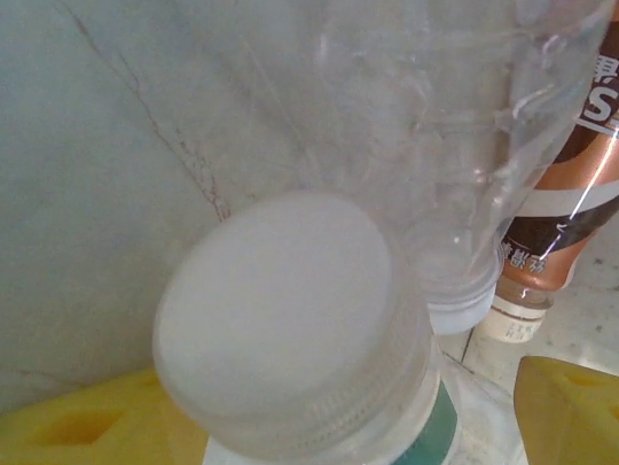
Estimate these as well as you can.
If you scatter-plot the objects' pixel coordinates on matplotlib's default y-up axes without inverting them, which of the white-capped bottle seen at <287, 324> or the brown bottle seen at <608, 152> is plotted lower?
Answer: The brown bottle
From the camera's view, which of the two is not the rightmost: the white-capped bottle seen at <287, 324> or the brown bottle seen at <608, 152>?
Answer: The white-capped bottle
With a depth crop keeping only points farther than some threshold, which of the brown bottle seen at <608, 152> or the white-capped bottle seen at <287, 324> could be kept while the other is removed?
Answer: The brown bottle
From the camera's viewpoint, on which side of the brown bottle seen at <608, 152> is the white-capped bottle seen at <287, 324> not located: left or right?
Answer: Right
